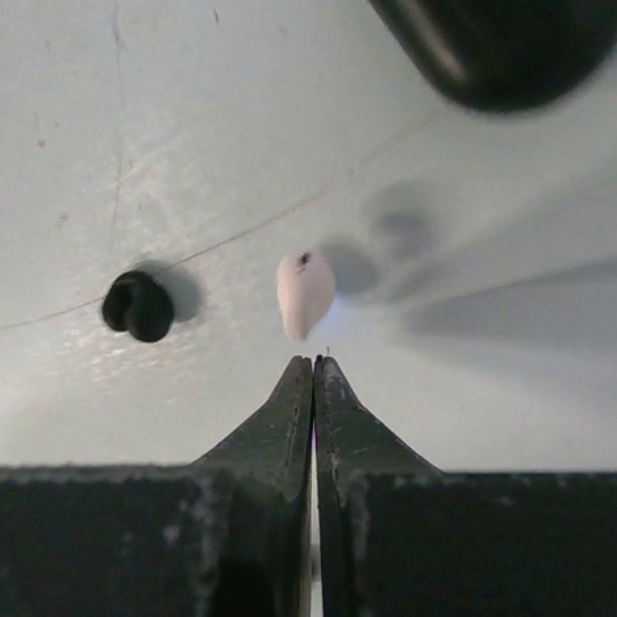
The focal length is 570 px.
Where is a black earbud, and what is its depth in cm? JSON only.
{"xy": [138, 313], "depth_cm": 18.0}
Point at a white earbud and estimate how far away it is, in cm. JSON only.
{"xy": [305, 278], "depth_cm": 15.0}
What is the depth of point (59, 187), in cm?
18.9
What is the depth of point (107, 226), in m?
0.19
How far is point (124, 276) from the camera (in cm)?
18.8
